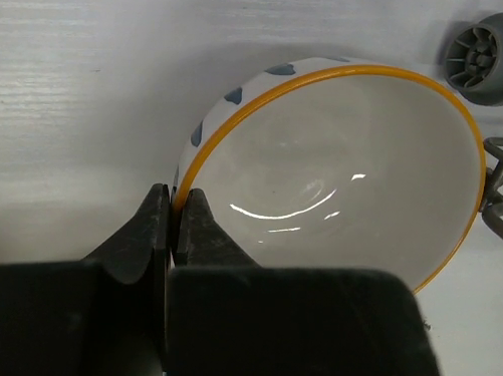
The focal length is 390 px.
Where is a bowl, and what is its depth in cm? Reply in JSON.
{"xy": [331, 161], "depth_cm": 17.2}
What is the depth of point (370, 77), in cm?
13.5
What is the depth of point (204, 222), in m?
0.105
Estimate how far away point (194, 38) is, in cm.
15.1
